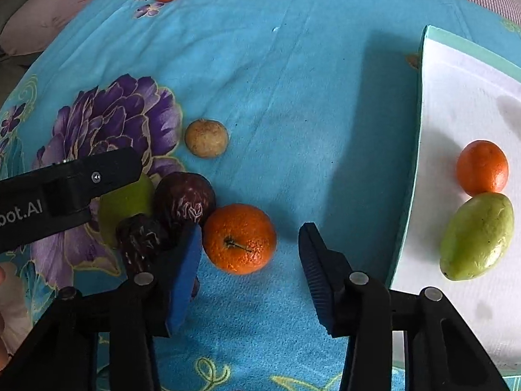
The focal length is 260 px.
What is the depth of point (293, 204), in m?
0.14
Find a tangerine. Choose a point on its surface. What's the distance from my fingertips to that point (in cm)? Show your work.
Where the fingertips would meet: pixel (249, 234), depth ≈ 12.9 cm
Tangerine: pixel (239, 238), depth ≈ 11.8 cm
Ahead = object depth − fingertip depth = 11.8 − 12.9 = -1.1 cm
Right of the fingertips ≈ -0.5 cm
Down from the fingertips ≈ -0.1 cm
Total distance = √(ahead² + right² + down²) = √((-1.1)² + (-0.5)² + (-0.1)²) = 1.2 cm
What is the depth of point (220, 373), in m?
0.10
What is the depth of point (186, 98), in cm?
19.6
